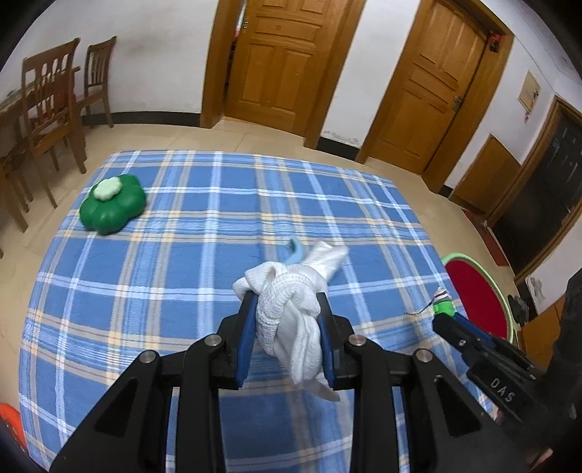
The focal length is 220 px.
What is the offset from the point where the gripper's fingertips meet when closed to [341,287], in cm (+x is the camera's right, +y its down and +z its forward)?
(5.6, 1.5, 9.6)

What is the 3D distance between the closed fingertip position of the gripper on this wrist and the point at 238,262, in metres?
0.102

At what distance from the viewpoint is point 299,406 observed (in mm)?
142

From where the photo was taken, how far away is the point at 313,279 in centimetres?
12.4

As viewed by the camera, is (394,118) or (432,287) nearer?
(432,287)

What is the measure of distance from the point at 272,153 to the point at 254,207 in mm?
1361

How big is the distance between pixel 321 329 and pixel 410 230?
1.002 ft

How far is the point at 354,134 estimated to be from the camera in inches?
62.47

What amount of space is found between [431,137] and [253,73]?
175.8cm

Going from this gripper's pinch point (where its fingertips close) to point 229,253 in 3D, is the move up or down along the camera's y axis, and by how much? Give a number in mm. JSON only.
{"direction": "up", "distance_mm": 22}

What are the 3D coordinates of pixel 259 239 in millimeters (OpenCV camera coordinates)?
(-31, -2, 244)

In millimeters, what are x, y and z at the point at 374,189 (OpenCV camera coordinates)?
(159, -94, 383)

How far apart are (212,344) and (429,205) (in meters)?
2.042

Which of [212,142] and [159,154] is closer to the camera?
[159,154]

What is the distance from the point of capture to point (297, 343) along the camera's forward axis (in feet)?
0.306

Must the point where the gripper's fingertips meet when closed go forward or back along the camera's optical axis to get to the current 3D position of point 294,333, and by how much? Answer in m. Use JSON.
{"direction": "back", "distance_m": 0.033}

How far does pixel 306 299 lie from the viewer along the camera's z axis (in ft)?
0.342

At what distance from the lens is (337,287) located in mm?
226

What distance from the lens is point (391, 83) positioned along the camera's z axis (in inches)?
47.97

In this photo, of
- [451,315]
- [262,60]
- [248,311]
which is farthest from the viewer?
[262,60]

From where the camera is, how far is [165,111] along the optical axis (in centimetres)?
146.0

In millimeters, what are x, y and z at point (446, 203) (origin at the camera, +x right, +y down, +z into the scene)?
(1583, -369, 1808)

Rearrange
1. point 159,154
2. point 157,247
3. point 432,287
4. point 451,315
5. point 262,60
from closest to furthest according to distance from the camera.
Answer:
point 451,315 → point 157,247 → point 432,287 → point 159,154 → point 262,60

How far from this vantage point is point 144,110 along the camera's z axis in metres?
1.425

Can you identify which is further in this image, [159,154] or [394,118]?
[394,118]

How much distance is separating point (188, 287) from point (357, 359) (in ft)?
0.549

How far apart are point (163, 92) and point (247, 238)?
6.256 feet
